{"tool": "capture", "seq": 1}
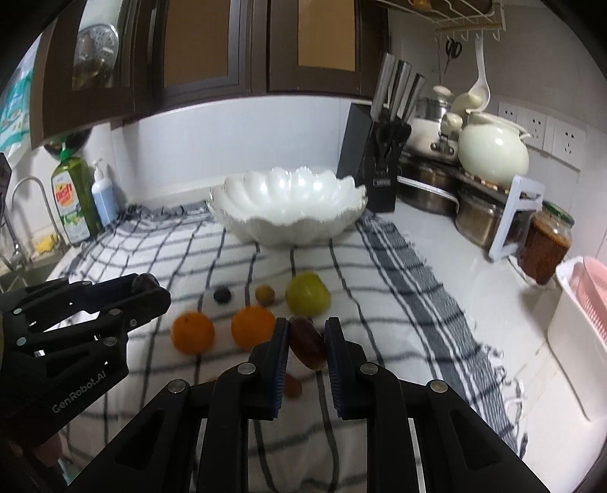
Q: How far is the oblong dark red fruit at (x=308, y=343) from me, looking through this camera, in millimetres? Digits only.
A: 113
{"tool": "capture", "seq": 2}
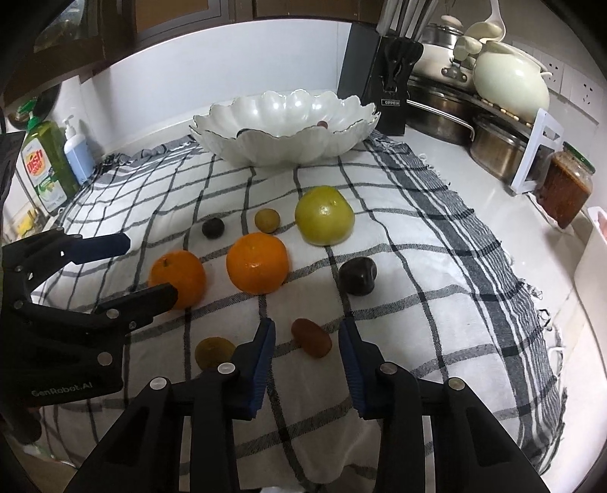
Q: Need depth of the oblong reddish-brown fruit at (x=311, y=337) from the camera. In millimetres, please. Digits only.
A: 136
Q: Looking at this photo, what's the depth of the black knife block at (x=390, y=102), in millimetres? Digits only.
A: 330
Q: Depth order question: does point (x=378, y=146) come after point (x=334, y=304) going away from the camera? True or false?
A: True.
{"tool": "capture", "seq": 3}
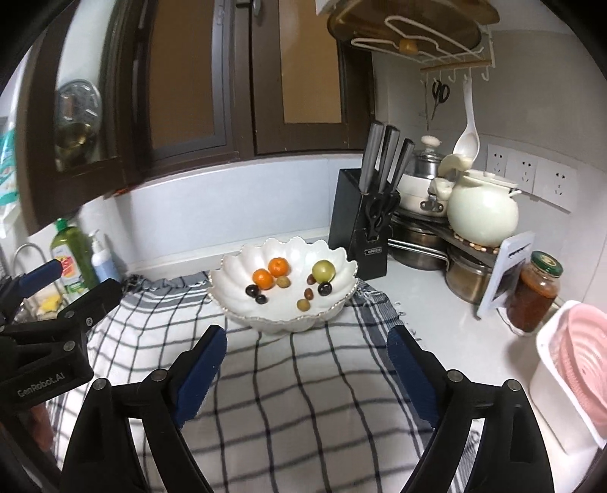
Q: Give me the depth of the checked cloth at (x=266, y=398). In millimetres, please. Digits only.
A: 271
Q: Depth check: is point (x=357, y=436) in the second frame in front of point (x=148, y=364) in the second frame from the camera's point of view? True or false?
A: True.
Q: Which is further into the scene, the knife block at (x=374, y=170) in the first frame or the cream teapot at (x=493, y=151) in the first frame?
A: knife block
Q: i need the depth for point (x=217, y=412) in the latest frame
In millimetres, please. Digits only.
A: 247
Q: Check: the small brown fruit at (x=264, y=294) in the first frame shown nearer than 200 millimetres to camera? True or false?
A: False.
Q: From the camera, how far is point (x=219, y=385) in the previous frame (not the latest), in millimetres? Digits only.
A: 68
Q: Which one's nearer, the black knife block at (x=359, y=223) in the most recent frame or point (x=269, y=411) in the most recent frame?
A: point (x=269, y=411) in the most recent frame
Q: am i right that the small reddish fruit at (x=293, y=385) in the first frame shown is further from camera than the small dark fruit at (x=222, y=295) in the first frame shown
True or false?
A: False.
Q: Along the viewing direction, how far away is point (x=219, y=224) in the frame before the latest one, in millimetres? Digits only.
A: 207
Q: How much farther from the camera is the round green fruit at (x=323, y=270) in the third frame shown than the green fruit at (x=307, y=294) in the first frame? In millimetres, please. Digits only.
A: 235
